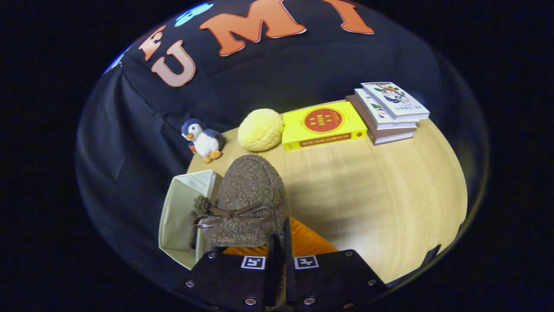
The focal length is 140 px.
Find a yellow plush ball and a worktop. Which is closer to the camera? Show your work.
Yellow plush ball: pixel (260, 129), depth ~ 42.5 cm
Worktop: pixel (381, 186), depth ~ 28.3 cm
Depths: 28.3 < 42.5
Closer to the camera: worktop
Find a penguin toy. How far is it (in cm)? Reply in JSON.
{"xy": [203, 139], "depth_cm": 53.2}
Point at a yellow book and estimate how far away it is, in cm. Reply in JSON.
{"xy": [323, 124], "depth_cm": 43.0}
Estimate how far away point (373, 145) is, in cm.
36.1
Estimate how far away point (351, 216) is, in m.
0.273
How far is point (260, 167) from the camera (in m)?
0.169
